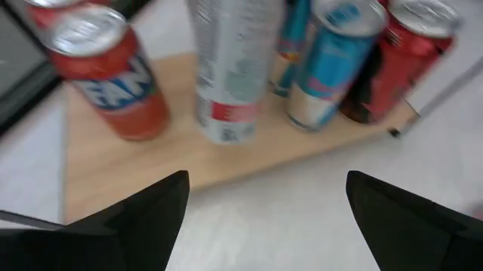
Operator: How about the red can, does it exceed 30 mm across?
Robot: Yes.
